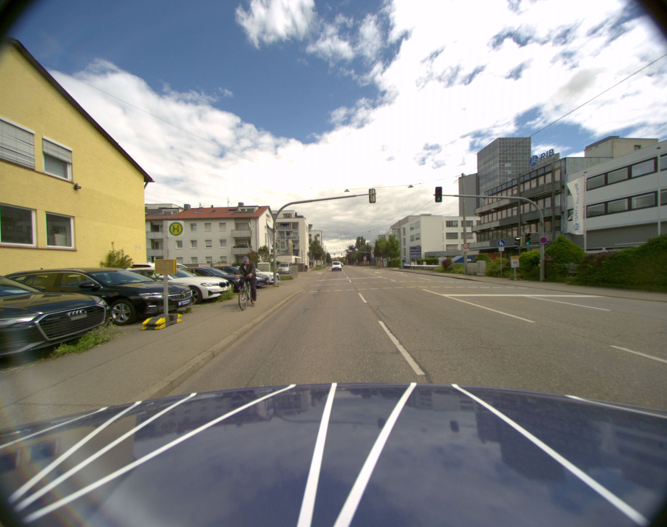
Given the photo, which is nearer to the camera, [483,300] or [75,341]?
[75,341]

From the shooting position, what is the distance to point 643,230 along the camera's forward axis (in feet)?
85.1

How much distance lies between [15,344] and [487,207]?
5729 centimetres

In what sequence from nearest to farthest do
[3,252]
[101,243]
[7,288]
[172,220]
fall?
[7,288]
[3,252]
[101,243]
[172,220]

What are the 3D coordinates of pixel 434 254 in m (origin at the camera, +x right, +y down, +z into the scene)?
(28.08, -3.28, 66.10)

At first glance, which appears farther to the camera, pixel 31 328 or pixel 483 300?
pixel 483 300

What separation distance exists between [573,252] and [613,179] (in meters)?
29.9

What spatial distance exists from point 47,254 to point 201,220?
30273mm

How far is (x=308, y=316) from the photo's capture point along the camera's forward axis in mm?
7716

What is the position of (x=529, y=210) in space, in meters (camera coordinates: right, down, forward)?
(32.83, -9.36, 39.38)

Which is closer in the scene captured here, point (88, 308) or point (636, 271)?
point (88, 308)

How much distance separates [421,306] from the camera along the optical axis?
342 inches

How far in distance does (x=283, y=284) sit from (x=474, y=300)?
42.3 ft

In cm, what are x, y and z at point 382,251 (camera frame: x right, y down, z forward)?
(1428, -443, 7020)

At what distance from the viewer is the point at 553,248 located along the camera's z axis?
1505 cm

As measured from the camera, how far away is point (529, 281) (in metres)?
16.3

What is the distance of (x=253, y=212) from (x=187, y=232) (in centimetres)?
1085

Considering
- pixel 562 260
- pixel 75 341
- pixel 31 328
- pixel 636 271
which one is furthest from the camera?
pixel 562 260

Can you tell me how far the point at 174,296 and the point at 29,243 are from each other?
481 inches

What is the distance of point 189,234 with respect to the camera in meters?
37.4

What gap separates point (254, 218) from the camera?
37.4 metres

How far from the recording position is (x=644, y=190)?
990 inches

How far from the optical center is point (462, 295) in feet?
37.3
